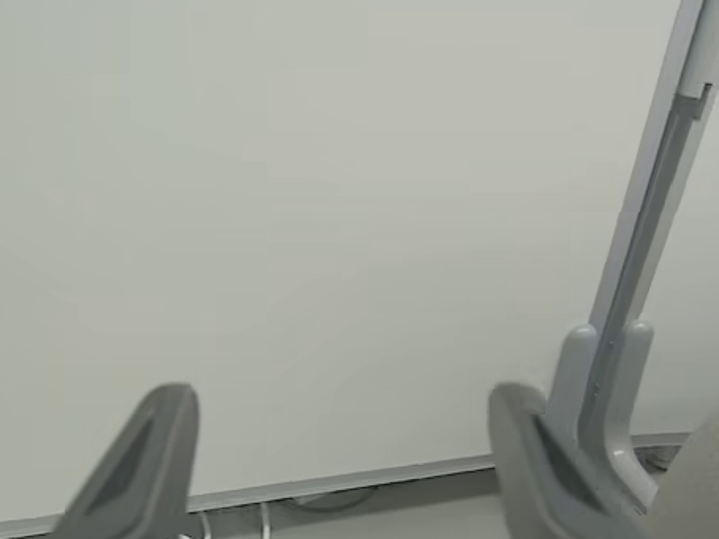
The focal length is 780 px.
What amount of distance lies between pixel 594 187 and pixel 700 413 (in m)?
0.397

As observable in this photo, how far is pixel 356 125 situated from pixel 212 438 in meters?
0.319

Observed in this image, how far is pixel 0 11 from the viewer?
54.1cm

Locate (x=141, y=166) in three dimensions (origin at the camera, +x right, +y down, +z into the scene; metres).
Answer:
(-0.168, -0.079, 0.613)

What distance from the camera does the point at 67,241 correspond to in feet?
2.015

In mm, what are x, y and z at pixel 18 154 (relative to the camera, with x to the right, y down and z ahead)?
(-249, -84, 578)

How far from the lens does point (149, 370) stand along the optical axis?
0.680m

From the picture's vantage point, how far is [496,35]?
0.674 m

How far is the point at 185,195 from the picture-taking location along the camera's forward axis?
2.077 feet

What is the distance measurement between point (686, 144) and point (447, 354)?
321 millimetres

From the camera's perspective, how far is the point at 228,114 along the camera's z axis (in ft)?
2.039

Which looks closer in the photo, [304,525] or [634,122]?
[634,122]

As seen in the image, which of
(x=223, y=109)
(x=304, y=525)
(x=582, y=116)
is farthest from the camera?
(x=304, y=525)

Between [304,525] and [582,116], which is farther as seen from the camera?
[304,525]

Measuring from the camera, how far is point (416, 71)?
2.175ft

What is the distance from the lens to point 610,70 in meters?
0.727

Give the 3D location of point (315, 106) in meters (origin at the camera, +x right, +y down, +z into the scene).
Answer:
(-0.034, -0.130, 0.643)

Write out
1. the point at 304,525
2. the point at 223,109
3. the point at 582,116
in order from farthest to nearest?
the point at 304,525
the point at 582,116
the point at 223,109

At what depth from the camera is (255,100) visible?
624 millimetres

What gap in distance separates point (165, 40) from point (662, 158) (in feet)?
1.637

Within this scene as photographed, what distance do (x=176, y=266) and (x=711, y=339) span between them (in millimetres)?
649

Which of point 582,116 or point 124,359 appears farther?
point 582,116

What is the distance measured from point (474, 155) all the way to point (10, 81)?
0.383 metres
